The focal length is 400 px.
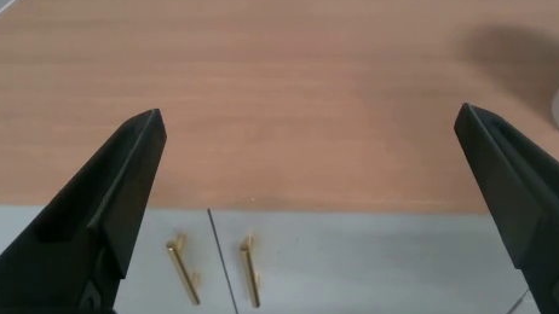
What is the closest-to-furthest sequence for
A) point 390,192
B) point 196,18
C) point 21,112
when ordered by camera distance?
point 390,192 < point 21,112 < point 196,18

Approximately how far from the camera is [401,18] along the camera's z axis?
0.649 m

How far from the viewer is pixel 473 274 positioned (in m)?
0.515

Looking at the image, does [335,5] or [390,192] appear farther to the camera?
[335,5]

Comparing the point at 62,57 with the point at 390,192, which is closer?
the point at 390,192

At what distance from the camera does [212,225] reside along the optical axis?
437 mm

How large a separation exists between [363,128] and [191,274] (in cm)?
29.6

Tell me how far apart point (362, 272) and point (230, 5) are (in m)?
0.499

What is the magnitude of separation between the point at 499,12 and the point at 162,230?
64.2 cm

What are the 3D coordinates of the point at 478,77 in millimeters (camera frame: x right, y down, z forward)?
(268, -107, 522)

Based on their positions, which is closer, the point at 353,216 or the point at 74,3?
the point at 353,216

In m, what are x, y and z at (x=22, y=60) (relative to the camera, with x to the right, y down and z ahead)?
(-0.382, -0.143, 0.582)

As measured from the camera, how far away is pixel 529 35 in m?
0.601

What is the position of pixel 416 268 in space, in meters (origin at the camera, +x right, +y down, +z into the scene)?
(0.174, 0.141, 0.504)

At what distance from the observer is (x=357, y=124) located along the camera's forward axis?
0.458 m

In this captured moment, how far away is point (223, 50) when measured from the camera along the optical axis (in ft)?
1.926

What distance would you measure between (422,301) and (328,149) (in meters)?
0.313

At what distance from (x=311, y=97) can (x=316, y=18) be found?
0.222 meters

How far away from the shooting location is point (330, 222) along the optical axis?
42.5cm

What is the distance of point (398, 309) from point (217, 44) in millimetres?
494

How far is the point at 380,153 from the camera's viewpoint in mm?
426

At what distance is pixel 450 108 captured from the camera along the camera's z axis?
0.476 m

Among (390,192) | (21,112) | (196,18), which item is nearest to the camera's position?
(390,192)
